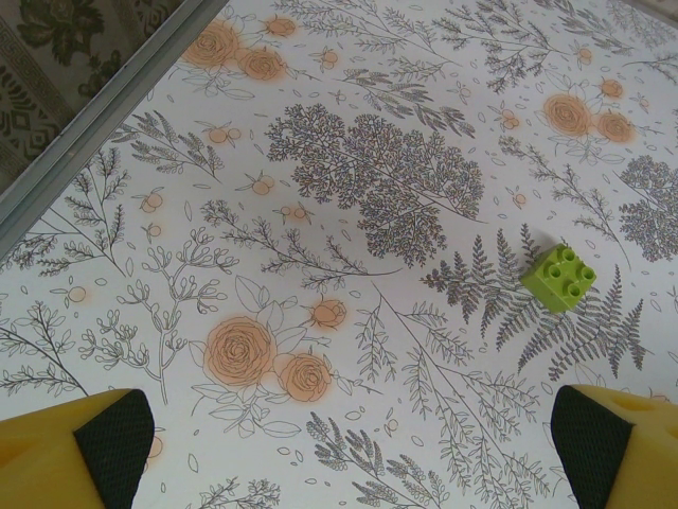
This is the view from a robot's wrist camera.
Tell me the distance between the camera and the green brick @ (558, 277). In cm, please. About 26.2cm.
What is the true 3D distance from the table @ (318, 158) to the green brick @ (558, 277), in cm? Roughly 17.6cm.
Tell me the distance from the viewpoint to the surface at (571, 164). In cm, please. About 31.2cm.
